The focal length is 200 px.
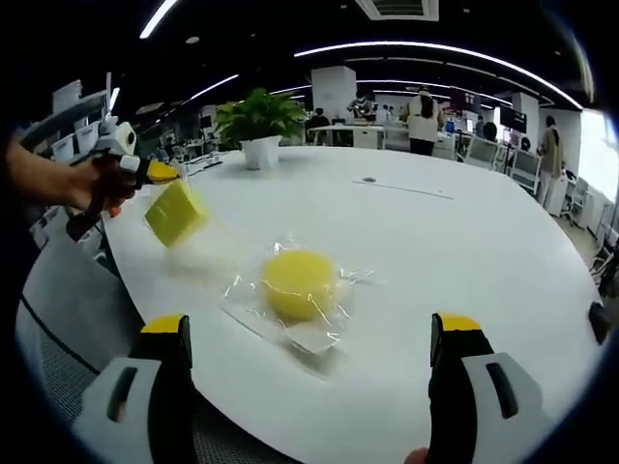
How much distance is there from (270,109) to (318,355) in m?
0.764

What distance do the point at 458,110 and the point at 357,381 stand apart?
3.514 metres

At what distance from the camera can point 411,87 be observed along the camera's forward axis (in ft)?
14.510

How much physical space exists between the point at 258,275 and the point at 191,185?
684mm

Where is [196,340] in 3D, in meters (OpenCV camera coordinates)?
(-0.127, 0.124, 0.174)

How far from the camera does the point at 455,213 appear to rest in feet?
1.212

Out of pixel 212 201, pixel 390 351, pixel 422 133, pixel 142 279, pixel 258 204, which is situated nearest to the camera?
pixel 390 351

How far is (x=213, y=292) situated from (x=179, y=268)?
0.334 feet

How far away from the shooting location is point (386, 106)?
195.67 inches

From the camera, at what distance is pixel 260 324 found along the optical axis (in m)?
0.198

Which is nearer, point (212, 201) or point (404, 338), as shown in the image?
point (404, 338)

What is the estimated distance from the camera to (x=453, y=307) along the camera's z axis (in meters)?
0.183

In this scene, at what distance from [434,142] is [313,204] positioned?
269.2 cm

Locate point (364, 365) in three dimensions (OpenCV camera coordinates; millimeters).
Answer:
(48, 124, 149)

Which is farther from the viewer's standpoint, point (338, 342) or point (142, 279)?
point (142, 279)

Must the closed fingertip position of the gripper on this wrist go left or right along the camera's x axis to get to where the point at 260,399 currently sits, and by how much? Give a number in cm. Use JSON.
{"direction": "left", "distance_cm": 5.5}

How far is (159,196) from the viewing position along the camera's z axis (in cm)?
23.7

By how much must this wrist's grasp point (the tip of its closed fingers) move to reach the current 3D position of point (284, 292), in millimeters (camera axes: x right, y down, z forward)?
(-37, 7, 62)

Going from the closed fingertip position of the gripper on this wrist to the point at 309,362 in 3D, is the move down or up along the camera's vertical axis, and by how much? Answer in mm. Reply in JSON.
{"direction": "down", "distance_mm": 68}

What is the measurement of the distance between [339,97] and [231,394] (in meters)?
5.931

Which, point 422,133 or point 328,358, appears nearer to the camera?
point 328,358

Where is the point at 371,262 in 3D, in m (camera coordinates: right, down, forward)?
(0.084, 0.047, 0.271)

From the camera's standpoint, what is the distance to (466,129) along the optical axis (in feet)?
7.229

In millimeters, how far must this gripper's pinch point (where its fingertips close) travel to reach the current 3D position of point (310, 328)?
80

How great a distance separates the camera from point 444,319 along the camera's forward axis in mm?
82

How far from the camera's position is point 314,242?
32.5 centimetres

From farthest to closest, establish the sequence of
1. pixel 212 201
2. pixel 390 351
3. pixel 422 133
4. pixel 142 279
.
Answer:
pixel 422 133
pixel 212 201
pixel 142 279
pixel 390 351
